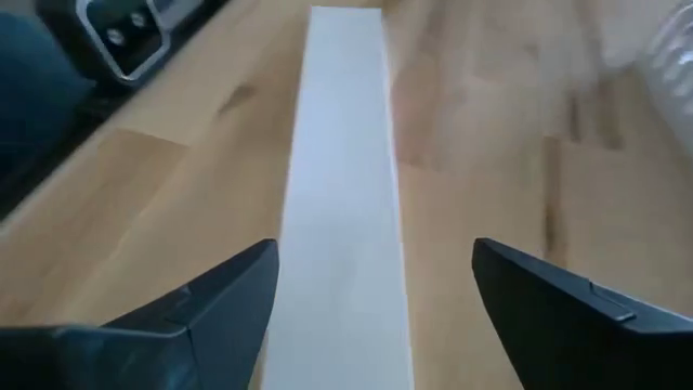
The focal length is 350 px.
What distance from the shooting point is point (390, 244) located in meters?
0.147

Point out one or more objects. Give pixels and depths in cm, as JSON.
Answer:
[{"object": "flat white strip", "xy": [345, 195], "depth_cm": 15.9}]

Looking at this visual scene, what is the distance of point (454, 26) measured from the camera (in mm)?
255

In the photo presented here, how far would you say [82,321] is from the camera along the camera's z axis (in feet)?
0.431

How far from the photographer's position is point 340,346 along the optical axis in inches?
4.82

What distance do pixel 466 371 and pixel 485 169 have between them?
96mm

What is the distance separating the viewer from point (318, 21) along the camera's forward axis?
0.237 meters

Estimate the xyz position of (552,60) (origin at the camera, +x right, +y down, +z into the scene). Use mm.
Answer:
(138, -91, 233)

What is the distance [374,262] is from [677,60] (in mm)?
260

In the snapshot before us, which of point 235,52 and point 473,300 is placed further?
point 235,52

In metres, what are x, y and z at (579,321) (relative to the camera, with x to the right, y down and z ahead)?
(0.044, 0.023, 0.065)

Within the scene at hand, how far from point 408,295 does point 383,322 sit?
17mm

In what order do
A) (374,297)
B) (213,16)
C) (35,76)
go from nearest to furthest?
(374,297) → (35,76) → (213,16)

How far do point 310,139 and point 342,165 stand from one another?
2.3cm

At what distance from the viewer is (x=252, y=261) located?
0.276 feet

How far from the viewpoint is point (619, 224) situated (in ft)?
0.524

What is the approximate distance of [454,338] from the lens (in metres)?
0.130

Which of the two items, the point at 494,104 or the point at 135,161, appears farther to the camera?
the point at 494,104
